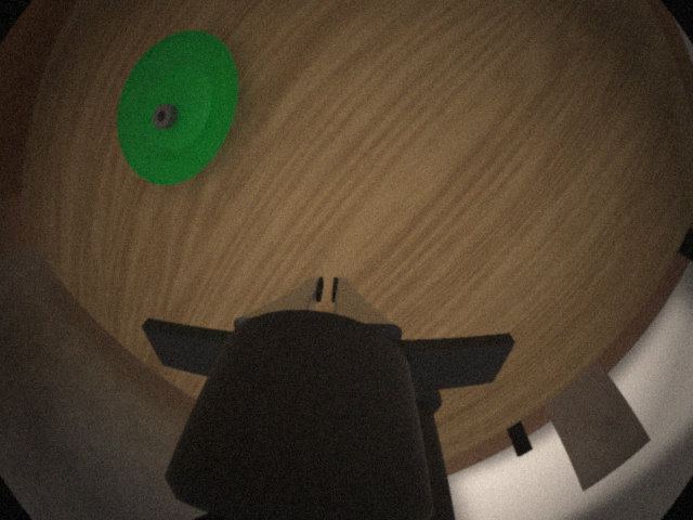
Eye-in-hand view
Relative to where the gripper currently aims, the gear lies 0.167 m to the left and 0.112 m up.
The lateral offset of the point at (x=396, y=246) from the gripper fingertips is 0.054 m to the right.
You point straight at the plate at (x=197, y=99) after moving 0.128 m to the left and 0.120 m up.
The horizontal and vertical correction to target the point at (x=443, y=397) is 0.160 m to the right and 0.282 m down.
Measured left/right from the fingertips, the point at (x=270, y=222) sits 0.064 m to the left.
